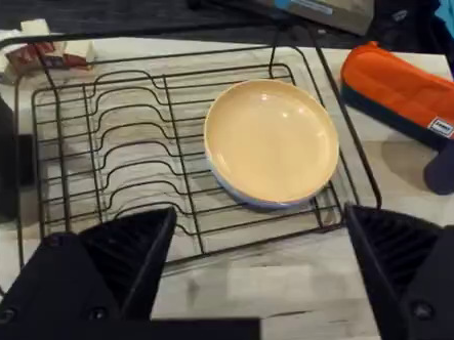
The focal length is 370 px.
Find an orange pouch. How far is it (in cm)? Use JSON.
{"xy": [419, 102], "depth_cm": 54.0}
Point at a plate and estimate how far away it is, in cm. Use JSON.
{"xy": [272, 138], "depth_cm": 49.8}
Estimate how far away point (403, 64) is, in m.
0.518
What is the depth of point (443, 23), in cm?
174.2
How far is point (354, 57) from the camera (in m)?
0.543
